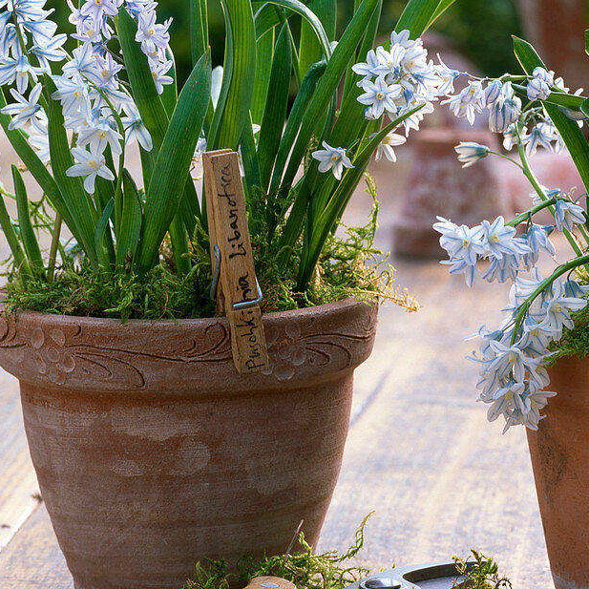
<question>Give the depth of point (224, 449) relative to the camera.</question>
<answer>0.717m</answer>
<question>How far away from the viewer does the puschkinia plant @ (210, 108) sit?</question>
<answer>0.741m</answer>
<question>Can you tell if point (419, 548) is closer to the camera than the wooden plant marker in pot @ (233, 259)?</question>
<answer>No</answer>
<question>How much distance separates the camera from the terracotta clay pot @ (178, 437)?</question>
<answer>0.713m</answer>
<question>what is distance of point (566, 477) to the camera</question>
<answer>0.715m</answer>
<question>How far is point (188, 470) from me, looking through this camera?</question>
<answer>0.716m</answer>
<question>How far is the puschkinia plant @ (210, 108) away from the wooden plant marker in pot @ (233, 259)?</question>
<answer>0.075m</answer>
